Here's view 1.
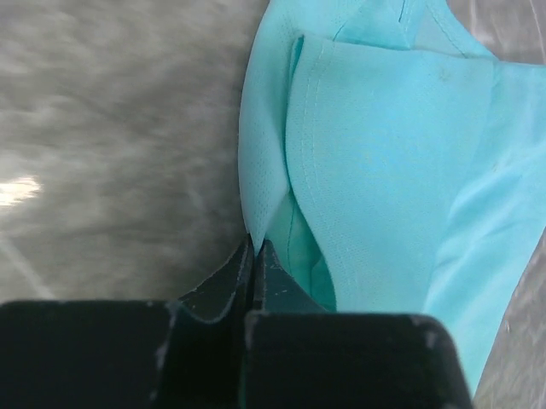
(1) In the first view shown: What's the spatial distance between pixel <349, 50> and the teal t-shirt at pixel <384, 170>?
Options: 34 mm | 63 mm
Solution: 63 mm
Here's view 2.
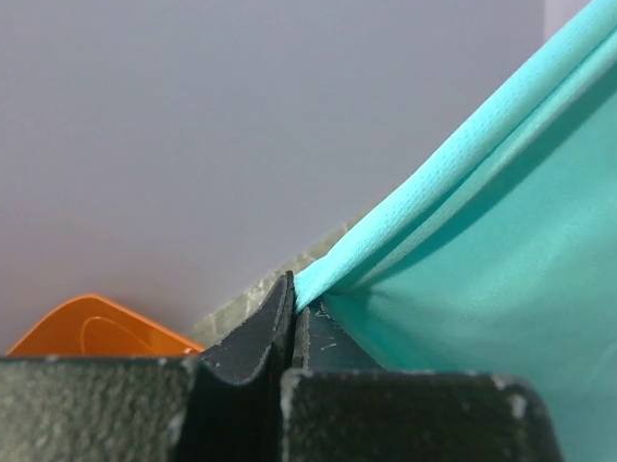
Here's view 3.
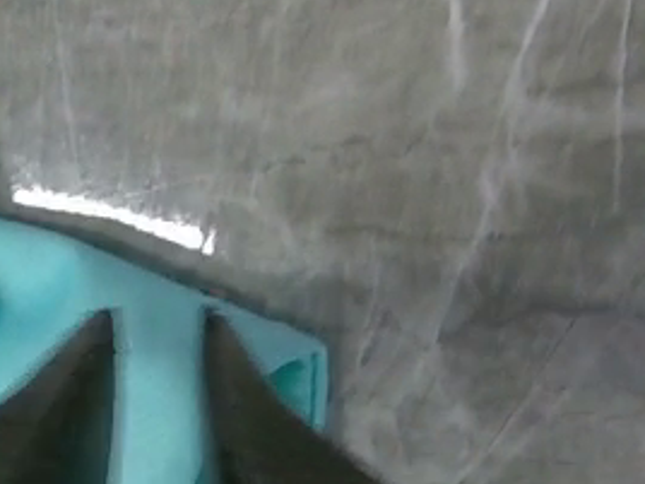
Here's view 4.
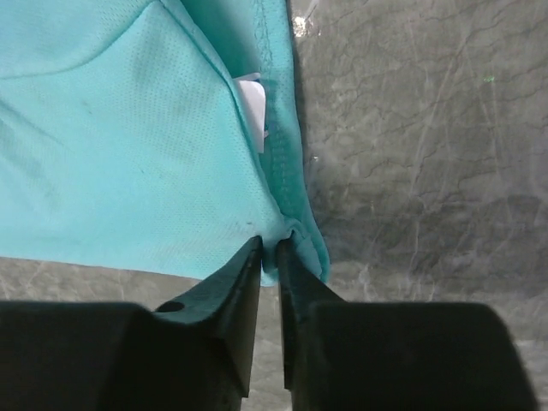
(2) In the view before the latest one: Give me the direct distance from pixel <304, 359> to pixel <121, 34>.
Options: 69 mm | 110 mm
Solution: 69 mm
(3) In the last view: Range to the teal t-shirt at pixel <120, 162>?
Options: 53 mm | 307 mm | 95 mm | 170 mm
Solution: 170 mm
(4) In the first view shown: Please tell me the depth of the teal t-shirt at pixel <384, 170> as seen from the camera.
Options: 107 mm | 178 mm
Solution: 178 mm
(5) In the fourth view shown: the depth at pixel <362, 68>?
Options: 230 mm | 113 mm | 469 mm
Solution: 113 mm
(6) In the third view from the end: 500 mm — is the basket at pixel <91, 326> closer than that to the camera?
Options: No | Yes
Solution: No
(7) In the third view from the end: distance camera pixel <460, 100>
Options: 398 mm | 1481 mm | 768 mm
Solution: 768 mm
